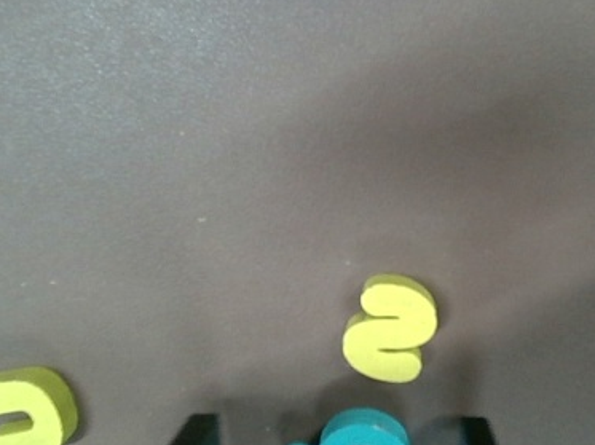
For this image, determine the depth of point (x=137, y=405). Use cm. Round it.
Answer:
17 cm
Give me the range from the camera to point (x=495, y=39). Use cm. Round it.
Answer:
13 cm
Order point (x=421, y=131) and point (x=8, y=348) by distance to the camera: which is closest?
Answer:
point (x=421, y=131)
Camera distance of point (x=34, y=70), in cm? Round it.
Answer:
15 cm
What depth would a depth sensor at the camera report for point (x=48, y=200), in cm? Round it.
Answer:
16 cm
